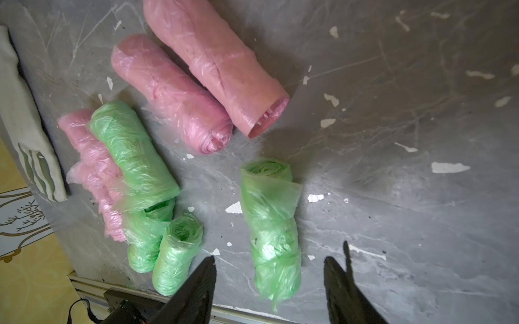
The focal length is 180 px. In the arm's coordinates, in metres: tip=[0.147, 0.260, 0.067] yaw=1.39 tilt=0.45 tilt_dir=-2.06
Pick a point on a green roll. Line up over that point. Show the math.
Green roll: pixel (271, 193)
Spot straight below the gripper: (286, 228)
Offset right in the image ≈ -0.010 m
Offset up in the image ≈ 0.025 m
Image right, in the arm's axes = (cos(yaw), sin(yaw)) = (cos(1.39), sin(1.39)) = (0.180, 0.984)
Image up, in the arm's axes = (-sin(yaw), cos(yaw)) = (-0.984, 0.180)
Move = offset right × image right + offset up × image up = -0.010 × (0.180, 0.984) + 0.025 × (-0.984, 0.180) = (-0.026, -0.005) m
Target = tip + move = (0.147, 0.260) + (-0.026, -0.005) = (0.121, 0.255) m
Distance to move = √((-0.026)² + (-0.005)²) = 0.026 m
Lined up before moving (within 0.02 m)? 0.026 ≥ 0.02, so no
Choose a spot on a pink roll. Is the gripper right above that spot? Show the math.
Pink roll: pixel (186, 23)
Spot straight below the gripper: (286, 228)
Offset right in the image ≈ -0.068 m
Offset up in the image ≈ 0.118 m
Image right, in the arm's axes = (cos(yaw), sin(yaw)) = (cos(1.39), sin(1.39)) = (0.180, 0.984)
Image up, in the arm's axes = (-sin(yaw), cos(yaw)) = (-0.984, 0.180)
Move = offset right × image right + offset up × image up = -0.068 × (0.180, 0.984) + 0.118 × (-0.984, 0.180) = (-0.128, -0.046) m
Target = tip + move = (0.147, 0.260) + (-0.128, -0.046) = (0.019, 0.214) m
Distance to move = √((-0.128)² + (-0.046)²) = 0.136 m
Lined up (within 0.02 m)? 0.136 ≥ 0.02, so no
